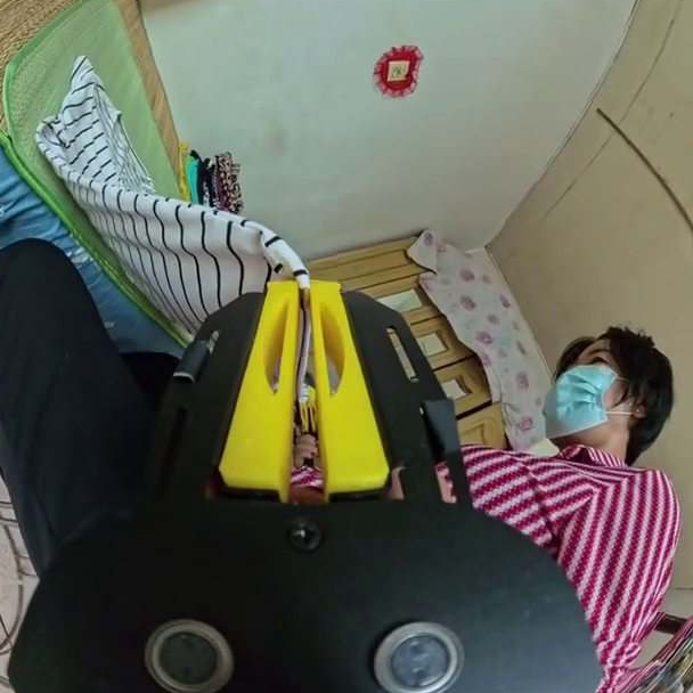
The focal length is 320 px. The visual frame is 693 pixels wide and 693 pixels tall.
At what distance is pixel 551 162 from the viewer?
228.4cm

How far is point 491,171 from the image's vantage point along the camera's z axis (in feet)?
7.143

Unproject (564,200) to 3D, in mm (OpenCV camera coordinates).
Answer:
(2005, -1199, 2323)

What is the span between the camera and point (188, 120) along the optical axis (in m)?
1.054

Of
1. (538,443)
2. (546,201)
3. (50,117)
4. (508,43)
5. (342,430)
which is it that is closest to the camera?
(342,430)

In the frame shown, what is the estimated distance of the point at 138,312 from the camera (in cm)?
56.3

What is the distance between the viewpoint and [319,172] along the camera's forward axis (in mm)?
1667

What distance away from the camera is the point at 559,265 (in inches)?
102.98

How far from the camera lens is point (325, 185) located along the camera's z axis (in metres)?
1.792

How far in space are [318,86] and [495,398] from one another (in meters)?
2.214

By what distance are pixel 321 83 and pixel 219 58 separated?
48.5 cm

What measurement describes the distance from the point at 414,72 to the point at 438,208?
131.5cm

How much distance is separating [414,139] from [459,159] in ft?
1.599

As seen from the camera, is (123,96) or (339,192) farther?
(339,192)

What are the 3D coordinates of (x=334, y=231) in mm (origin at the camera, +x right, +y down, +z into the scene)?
(-79, -848, 2286)

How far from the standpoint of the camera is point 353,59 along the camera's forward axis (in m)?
1.051

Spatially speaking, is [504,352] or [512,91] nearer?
[512,91]

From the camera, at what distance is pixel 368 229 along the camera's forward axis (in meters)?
2.409

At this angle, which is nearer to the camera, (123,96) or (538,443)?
(123,96)

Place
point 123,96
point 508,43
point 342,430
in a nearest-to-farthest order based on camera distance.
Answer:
point 342,430 < point 123,96 < point 508,43

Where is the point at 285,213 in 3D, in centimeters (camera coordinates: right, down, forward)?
(-38.4, -84.8, 191.2)

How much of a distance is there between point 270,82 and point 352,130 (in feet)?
1.793

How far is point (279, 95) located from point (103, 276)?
121.3cm
